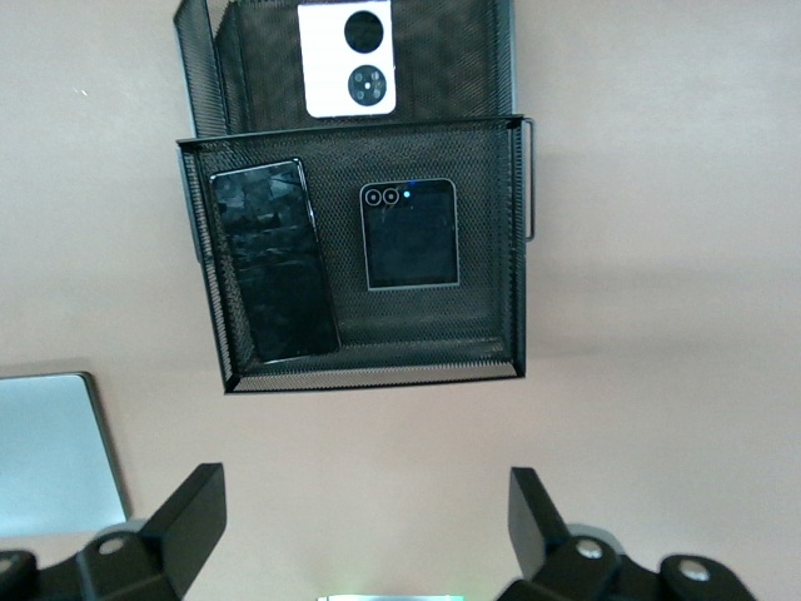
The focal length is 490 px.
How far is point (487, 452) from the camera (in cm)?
57.7
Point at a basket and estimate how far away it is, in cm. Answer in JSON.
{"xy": [364, 132], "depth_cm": 35.6}
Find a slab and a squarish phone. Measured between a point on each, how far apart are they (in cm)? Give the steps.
Slab: at (273, 262), depth ≈ 38.2 cm
Squarish phone: at (409, 233), depth ≈ 37.3 cm
Offset in the image plane ≈ 10.9 cm
Depth offset = 38.2 - 37.3 = 0.9 cm
Total distance = sqrt(offset in the image plane^2 + depth offset^2) = sqrt(10.9^2 + 0.9^2) = 10.9 cm
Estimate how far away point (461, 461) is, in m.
0.58
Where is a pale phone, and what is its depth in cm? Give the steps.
Position in the image: (348, 59)
Edge pixels: (302, 62), (393, 56)
Size in pixels = sqrt((393 - 302)^2 + (62 - 56)^2) = 91 px
True size ≈ 7.4 cm
Distance = focal length * true size / size in pixels = 490 * 7.4 / 91 = 39.8 cm
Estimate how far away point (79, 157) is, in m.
0.50
